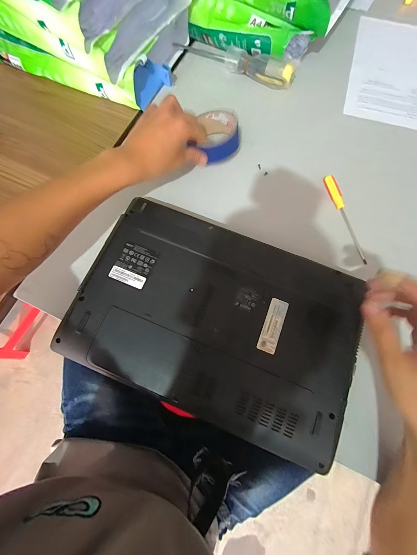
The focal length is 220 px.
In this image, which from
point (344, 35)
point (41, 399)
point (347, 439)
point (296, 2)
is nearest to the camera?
point (347, 439)

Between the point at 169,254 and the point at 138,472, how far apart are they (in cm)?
38.4

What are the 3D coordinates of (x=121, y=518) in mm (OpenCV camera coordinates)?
(-87, 241, 220)

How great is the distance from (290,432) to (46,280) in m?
0.398

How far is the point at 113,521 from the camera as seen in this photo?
21.4cm

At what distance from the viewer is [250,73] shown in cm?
44.3

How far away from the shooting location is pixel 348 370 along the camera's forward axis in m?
0.273

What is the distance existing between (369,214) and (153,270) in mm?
428

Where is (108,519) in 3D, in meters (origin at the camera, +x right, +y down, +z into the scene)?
(-0.097, 0.234, 0.212)

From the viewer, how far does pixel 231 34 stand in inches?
16.76

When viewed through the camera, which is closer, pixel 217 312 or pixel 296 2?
pixel 217 312

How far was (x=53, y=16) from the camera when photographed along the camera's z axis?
1.002 feet

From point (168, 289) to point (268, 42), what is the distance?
49.9 cm

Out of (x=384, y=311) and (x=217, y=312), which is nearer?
(x=384, y=311)

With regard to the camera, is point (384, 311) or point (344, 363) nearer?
point (384, 311)

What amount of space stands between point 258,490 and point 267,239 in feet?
1.565

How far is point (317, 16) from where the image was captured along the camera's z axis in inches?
15.28

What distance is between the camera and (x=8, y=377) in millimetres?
982

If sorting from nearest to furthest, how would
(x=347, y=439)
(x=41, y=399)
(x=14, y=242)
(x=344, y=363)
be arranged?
(x=14, y=242) < (x=344, y=363) < (x=347, y=439) < (x=41, y=399)

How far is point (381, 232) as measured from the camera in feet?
1.321

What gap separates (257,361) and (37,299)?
33.9 centimetres

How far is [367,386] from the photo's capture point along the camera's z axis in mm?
303

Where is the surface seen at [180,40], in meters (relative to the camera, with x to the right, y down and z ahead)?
(-0.061, -0.520, 0.482)
